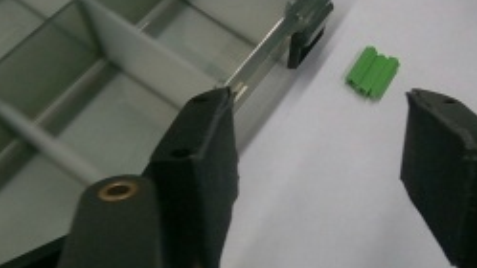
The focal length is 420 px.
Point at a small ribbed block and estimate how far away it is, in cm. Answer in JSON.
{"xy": [374, 73], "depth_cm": 20.5}
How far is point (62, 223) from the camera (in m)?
0.159
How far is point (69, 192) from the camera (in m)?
0.164
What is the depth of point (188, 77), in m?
0.152
